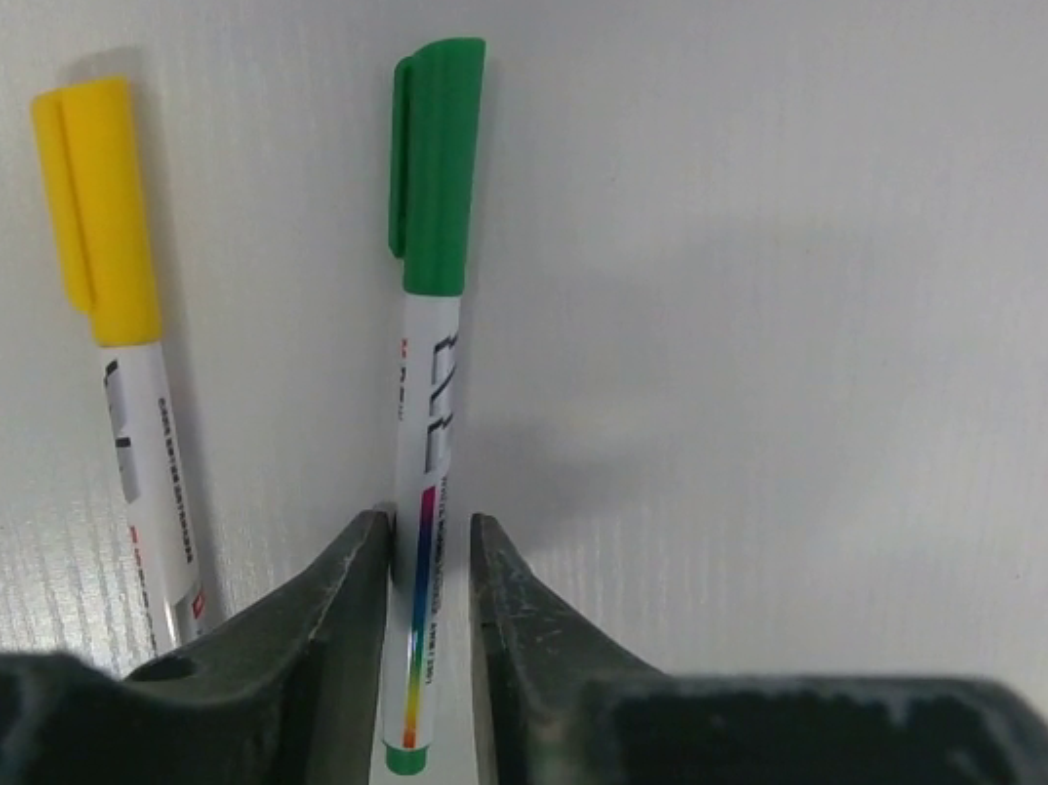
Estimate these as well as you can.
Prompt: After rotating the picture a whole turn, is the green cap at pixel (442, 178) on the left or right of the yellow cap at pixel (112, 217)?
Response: right

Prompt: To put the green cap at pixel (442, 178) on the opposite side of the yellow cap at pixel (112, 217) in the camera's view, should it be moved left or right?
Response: left

